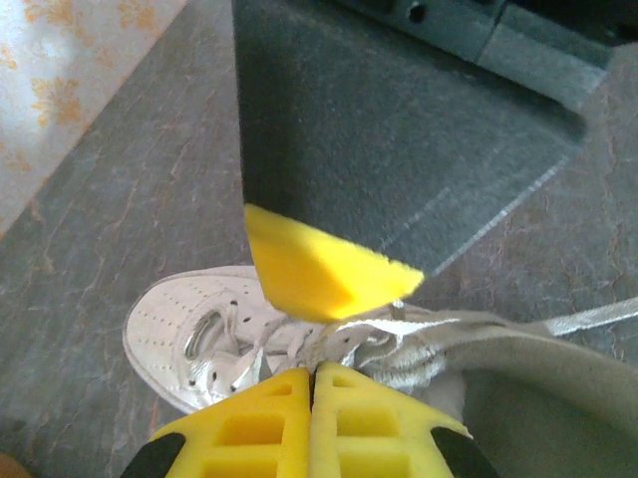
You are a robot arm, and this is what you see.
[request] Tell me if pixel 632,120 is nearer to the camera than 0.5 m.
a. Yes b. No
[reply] a.
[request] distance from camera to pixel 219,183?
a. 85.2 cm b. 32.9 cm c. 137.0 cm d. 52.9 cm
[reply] b.
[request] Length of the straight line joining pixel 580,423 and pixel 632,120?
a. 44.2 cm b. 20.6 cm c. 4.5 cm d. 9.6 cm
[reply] b.
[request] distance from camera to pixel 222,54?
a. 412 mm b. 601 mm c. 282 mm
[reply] a.
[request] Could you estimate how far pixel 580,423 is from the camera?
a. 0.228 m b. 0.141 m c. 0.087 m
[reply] b.
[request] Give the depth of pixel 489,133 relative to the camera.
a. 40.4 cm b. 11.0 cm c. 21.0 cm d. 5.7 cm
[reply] d.
